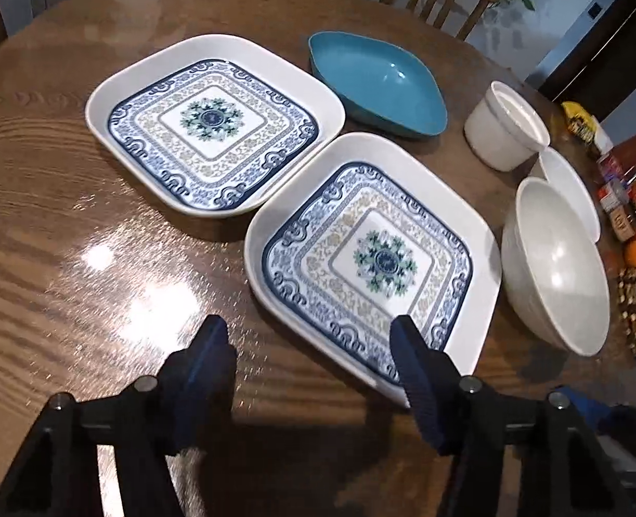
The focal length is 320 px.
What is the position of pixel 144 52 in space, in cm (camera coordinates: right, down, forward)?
(-14.6, -17.1, 19.8)

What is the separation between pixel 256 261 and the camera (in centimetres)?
16.0

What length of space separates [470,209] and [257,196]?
15.5cm

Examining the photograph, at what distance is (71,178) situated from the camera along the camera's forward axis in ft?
0.47

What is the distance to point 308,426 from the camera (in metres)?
0.14

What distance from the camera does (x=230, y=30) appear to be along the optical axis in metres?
0.24

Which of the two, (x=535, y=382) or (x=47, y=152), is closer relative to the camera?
(x=47, y=152)

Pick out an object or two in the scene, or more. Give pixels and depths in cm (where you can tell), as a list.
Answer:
- white cup (504,126): 22.4 cm
- teal dish (378,81): 26.3 cm
- large white bowl (554,264): 22.3 cm
- round wooden table (0,234)
- small white bowl (569,194)

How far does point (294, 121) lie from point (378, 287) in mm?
128

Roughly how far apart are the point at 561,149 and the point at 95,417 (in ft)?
2.08

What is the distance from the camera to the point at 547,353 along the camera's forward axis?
0.21 m

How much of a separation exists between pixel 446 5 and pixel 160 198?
3.886ft

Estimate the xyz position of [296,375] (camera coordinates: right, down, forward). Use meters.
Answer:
(-0.010, 0.056, 0.147)

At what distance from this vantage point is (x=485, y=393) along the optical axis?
0.07m

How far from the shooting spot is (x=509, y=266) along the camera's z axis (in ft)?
0.59

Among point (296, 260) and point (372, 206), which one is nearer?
point (296, 260)

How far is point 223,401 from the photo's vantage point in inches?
5.15

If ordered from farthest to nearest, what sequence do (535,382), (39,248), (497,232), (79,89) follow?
(497,232) > (535,382) > (79,89) > (39,248)
